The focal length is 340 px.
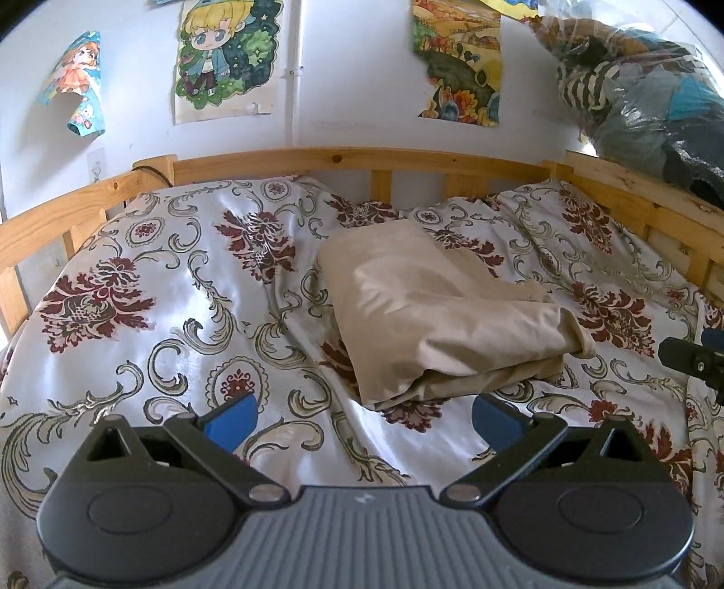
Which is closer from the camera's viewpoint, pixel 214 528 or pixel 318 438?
pixel 214 528

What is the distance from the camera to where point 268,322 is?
41.5 cm

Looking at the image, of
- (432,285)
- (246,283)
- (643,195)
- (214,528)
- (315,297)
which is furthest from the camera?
(643,195)

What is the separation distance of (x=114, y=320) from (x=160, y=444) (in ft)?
0.950

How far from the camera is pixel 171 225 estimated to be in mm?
447

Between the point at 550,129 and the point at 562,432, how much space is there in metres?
1.059

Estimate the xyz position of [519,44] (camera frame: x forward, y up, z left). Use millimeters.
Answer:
(656, 766, -438)

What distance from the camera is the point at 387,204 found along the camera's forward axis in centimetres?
76.0

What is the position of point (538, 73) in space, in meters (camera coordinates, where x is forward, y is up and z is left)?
(0.705, 0.703, -0.508)

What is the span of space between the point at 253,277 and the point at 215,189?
0.243m

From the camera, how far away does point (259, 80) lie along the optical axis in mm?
632

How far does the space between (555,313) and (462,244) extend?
0.324m

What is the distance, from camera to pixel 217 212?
0.502 m

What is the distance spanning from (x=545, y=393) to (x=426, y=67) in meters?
0.795

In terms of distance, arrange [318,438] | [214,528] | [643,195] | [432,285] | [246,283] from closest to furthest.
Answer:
[214,528]
[318,438]
[432,285]
[246,283]
[643,195]

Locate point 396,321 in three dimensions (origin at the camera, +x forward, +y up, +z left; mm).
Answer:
(307, -7, -28)

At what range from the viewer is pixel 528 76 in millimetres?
710

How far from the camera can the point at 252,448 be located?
0.256 m

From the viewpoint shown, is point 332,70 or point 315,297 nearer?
point 315,297

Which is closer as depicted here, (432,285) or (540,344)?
(540,344)

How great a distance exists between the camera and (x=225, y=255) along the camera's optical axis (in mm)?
460

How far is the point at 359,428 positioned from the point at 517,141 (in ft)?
2.987

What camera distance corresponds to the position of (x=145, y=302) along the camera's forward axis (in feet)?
1.070
